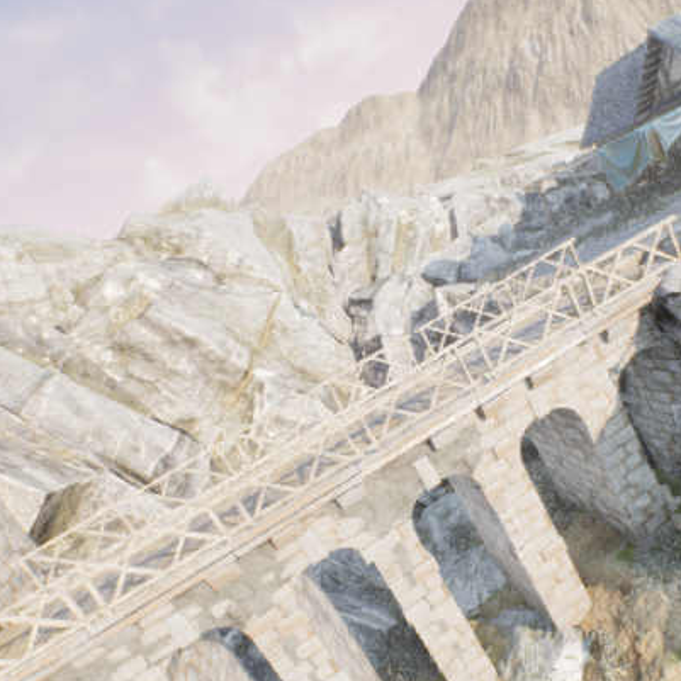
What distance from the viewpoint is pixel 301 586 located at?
13.2m

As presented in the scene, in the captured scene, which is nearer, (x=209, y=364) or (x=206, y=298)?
(x=209, y=364)

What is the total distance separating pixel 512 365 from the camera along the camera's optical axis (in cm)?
1218

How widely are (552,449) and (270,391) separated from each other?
1499 centimetres

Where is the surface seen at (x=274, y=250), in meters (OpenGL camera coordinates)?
(-3.66, 5.16, -33.75)

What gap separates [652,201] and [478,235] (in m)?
11.7

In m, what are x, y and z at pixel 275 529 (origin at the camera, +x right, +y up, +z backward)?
(-1.27, -3.93, -11.20)

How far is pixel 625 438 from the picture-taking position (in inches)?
496

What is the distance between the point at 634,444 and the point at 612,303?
361 centimetres

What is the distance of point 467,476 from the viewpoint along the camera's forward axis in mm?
13015

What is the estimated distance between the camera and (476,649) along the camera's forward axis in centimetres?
1227

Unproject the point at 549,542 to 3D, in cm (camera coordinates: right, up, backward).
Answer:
(516, -500, -1242)

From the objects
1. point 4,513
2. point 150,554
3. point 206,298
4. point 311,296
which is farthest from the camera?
point 311,296

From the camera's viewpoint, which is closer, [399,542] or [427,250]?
[399,542]

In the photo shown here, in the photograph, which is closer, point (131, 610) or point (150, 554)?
point (131, 610)

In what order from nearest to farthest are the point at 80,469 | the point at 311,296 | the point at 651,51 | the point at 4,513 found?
the point at 4,513
the point at 80,469
the point at 651,51
the point at 311,296

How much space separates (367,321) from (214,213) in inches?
456

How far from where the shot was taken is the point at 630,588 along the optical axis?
12.1 m

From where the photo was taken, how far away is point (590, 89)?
74.5m

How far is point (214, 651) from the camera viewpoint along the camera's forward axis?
14387mm

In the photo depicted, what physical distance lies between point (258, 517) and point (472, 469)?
482 cm

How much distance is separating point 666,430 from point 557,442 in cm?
333

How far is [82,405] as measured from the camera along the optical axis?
906 inches
